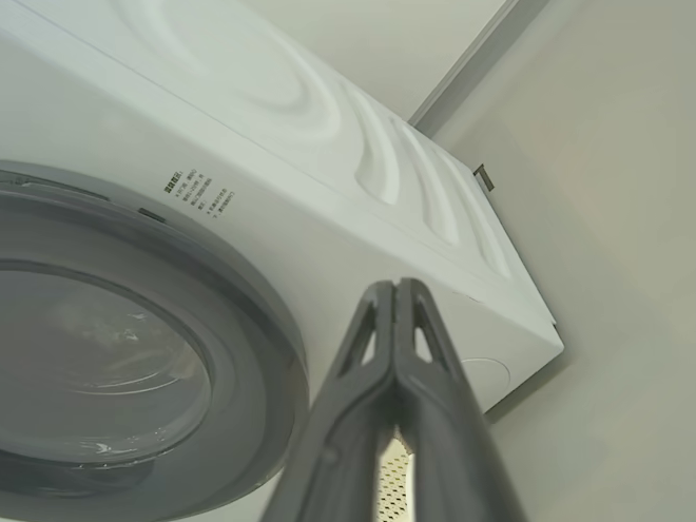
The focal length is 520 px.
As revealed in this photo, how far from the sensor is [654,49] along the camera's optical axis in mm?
673

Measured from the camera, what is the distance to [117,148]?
376mm

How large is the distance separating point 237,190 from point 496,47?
82.0 cm

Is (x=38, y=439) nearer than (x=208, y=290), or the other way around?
(x=208, y=290)

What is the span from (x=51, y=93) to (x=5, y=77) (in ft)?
0.085

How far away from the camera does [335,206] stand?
1.458 ft

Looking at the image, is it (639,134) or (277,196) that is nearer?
(277,196)

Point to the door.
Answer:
[22, 346]

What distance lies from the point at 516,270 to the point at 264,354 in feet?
1.051

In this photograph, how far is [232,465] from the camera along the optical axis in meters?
0.610

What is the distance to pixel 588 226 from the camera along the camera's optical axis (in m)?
0.643

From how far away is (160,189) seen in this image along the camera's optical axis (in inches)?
15.71

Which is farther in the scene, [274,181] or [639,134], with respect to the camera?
[639,134]

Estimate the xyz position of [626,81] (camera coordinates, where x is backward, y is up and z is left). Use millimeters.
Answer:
(-693, 256, -397)

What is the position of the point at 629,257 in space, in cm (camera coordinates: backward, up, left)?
(-57.3, 0.4, -32.3)

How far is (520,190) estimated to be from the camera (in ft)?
2.592

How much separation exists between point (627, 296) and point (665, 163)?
0.173 meters

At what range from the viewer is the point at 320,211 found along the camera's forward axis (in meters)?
0.427
